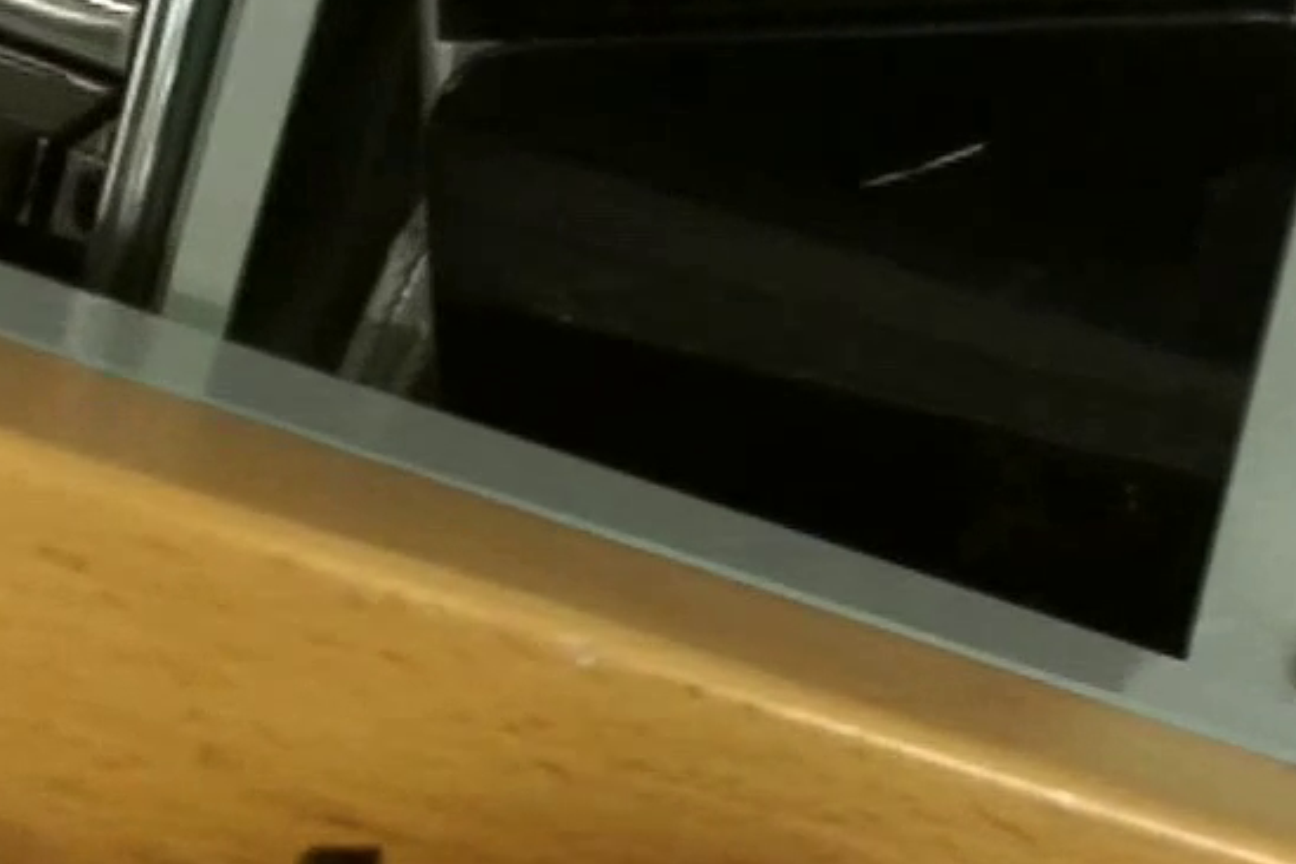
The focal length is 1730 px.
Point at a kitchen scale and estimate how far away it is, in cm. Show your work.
Location: (869, 133)
Edges: (426, 231), (1290, 231)
Size in the image = 1290 - 426 = 864 px
Actual size: about 15.0 cm
Distance from the camera = focal length * actual size / size in the image = 1730 * 15.0 / 864 = 30.0 cm
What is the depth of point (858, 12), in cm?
27.6
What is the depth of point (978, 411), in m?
0.310
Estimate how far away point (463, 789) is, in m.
0.210
